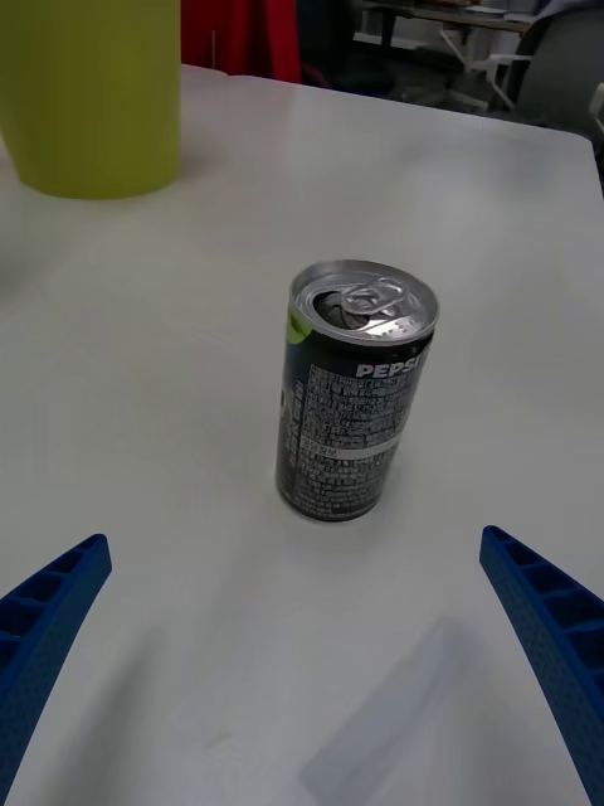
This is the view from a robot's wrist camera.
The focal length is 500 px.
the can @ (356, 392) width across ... 5 cm
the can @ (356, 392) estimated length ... 11 cm
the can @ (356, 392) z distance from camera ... 17 cm
